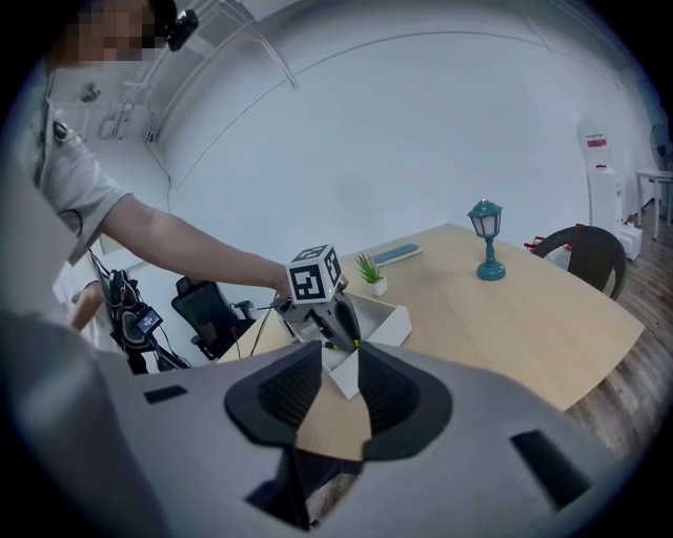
Q: Please identify which of the spot at pixel [277, 138] and the spot at pixel [382, 337] is nearest the camera.
A: the spot at pixel [382, 337]
Q: Please identify which of the spot at pixel [452, 355] and the spot at pixel [383, 316] is nearest the camera.
A: the spot at pixel [452, 355]
Q: Please identify which of the spot at pixel [457, 376] and the spot at pixel [289, 192] is nearest the camera.
A: the spot at pixel [457, 376]
Q: Along the viewing direction, how far away is the spot at pixel [194, 296]?
A: 1.283 m
Q: How far is the spot at pixel [457, 376] away from the spot at pixel [194, 296]?
A: 1.977 m
Q: Determine the distance from the spot at pixel [289, 192] to the spot at pixel [382, 337].
A: 1.080 m
